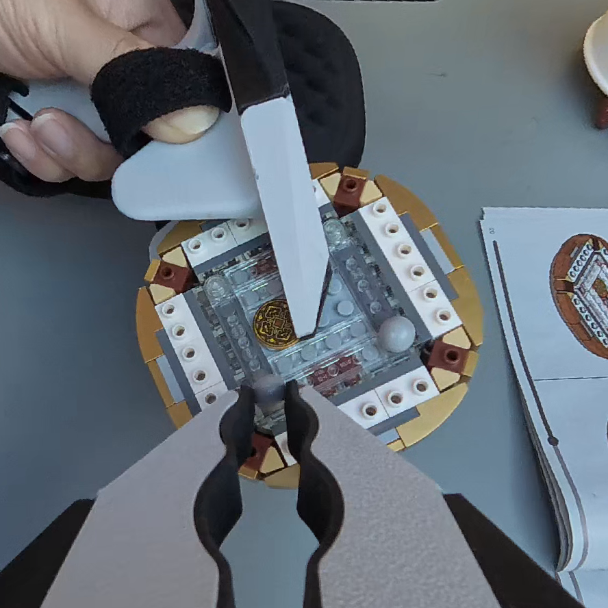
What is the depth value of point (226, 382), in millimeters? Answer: about 162 millimeters
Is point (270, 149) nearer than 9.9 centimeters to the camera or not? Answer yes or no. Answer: no
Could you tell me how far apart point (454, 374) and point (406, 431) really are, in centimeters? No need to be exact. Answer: about 2 centimeters
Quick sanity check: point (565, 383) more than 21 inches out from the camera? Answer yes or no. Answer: no
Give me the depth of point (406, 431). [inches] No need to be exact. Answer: about 6 inches
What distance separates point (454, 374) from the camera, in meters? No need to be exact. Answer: about 0.16 meters
